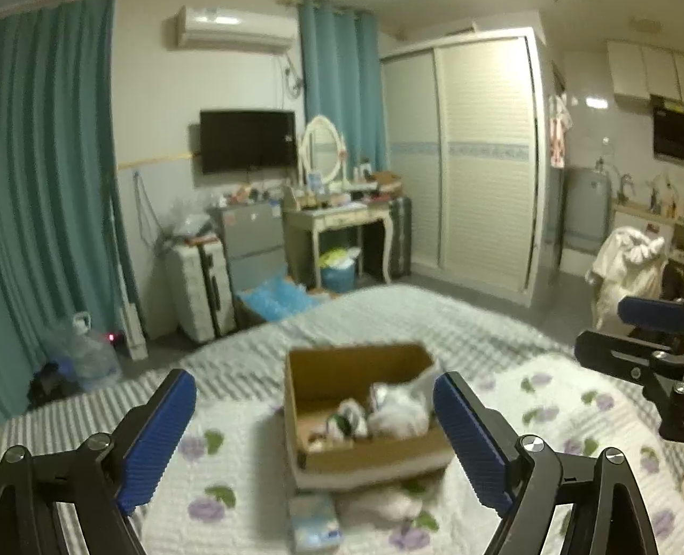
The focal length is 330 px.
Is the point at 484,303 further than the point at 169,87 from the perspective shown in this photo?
Yes

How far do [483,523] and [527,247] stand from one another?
2.224m

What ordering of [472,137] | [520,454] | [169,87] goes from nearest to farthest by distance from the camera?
[520,454] → [169,87] → [472,137]

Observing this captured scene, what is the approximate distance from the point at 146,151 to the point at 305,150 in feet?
3.749

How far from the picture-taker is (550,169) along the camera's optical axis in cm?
198.0

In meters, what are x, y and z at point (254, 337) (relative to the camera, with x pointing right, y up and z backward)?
(-0.183, -0.127, -0.673)

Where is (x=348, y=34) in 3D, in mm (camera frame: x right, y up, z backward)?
(111, 2093, -2281)

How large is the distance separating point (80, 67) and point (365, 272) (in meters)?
2.682

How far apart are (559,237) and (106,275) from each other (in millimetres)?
3774

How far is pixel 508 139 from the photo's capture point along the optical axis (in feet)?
6.490

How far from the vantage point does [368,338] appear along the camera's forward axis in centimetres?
68.6

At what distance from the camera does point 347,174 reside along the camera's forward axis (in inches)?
103.25

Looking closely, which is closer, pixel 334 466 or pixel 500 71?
pixel 334 466

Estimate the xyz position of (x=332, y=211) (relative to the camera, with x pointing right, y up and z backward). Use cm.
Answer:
(-5.9, 44.3, -217.3)

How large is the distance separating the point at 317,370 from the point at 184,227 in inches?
58.22

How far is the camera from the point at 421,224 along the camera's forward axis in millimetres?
2795

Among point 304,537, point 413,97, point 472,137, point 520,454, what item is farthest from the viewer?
point 413,97

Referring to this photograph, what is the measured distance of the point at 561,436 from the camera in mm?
371

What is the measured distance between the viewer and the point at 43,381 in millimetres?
1225

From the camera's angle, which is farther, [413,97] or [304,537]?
[413,97]

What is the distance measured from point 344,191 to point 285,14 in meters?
1.568

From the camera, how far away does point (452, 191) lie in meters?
2.473

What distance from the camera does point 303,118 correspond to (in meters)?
2.294
